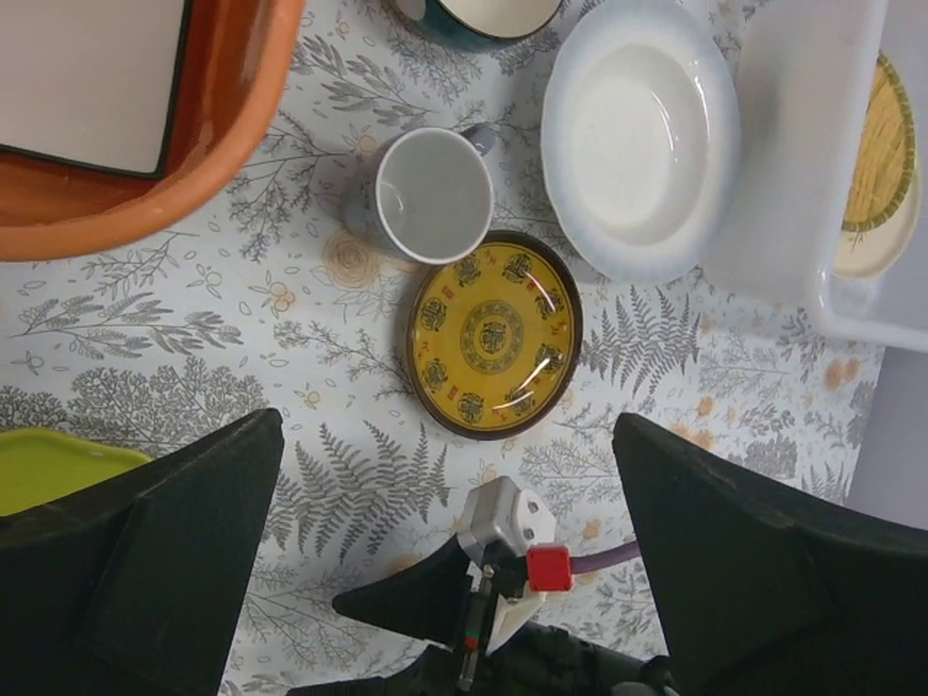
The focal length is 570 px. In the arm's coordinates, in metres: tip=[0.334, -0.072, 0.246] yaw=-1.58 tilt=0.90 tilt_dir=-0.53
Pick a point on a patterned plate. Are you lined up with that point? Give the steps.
Patterned plate: at (498, 315)
Going straight down, the gripper lands at: (255, 340)
Offset right in the image ≈ 0.172 m
Offset up in the image ≈ 0.010 m
Image right, in the arm's axes = (cos(yaw), sin(yaw)) = (cos(-1.58), sin(-1.58)) = (-0.009, -1.000)
Image up, in the arm's axes = (-sin(yaw), cos(yaw)) = (1.000, -0.009)
Move = offset right × image right + offset up × image up = 0.172 × (-0.009, -1.000) + 0.010 × (1.000, -0.009) = (0.008, -0.172) m
Goal = tip + move = (0.334, -0.072) + (0.008, -0.172) = (0.342, -0.244) m
Length of the move = √(0.008² + (-0.172)²) = 0.172 m
Lined up (within 0.02 m)? 0.172 ≥ 0.02, so no
